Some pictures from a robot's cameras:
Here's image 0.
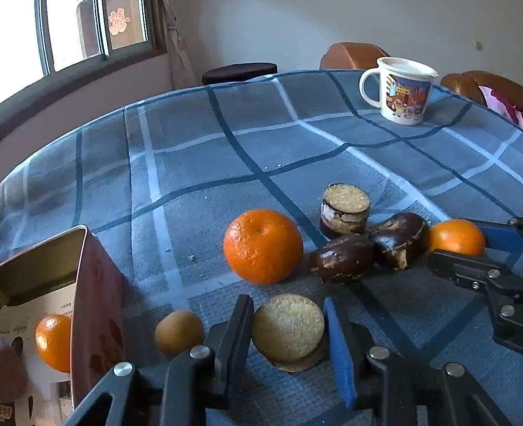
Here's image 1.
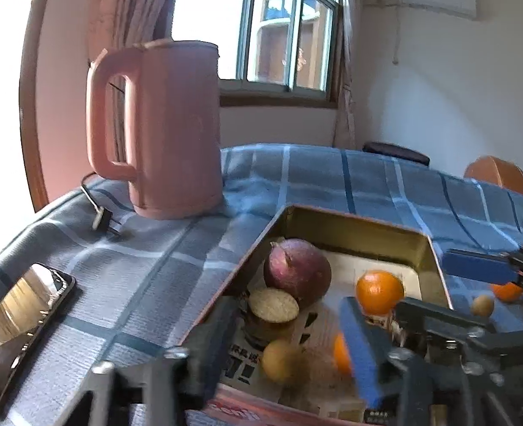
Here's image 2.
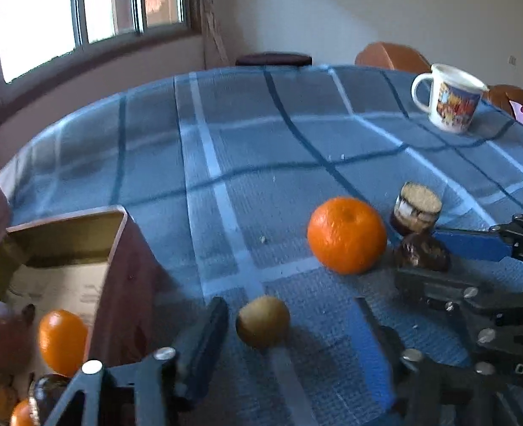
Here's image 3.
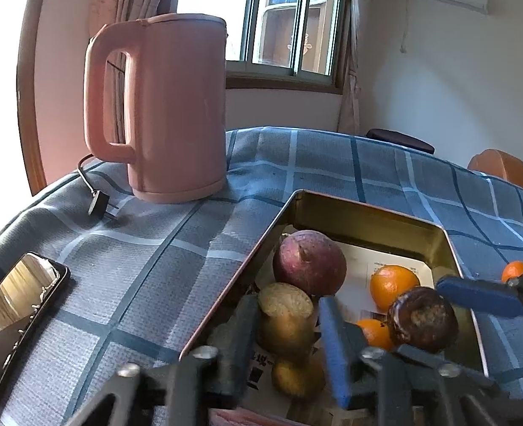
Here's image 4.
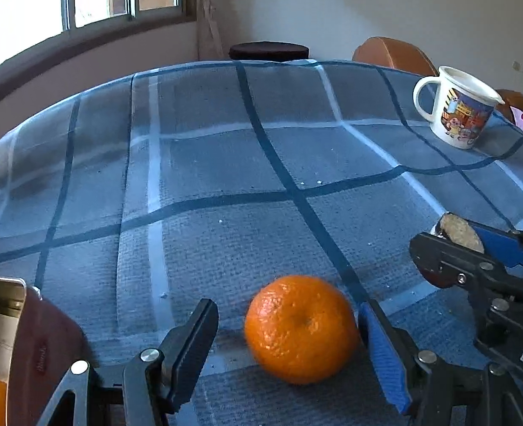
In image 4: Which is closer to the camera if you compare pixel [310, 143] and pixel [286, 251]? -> Pixel [286, 251].
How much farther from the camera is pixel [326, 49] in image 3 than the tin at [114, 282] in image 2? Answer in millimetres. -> 1867 mm.
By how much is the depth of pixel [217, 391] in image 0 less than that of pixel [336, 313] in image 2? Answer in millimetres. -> 66 mm.
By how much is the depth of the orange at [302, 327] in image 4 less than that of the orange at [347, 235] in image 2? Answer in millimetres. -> 44 mm.
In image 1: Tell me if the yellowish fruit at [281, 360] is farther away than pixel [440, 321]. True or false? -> True.
